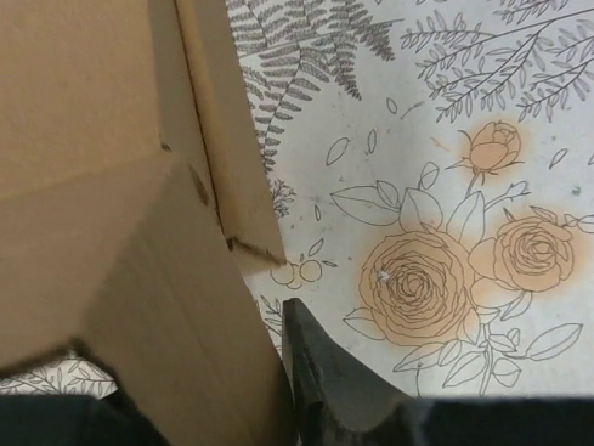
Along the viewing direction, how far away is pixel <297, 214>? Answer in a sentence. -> I'd estimate 19.8 cm.
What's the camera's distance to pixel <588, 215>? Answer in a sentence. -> I'd say 18.6 cm.
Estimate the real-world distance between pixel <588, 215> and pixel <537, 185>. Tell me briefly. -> Somewhere around 1.9 cm.
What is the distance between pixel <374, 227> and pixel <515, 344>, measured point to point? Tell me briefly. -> roughly 6.2 cm
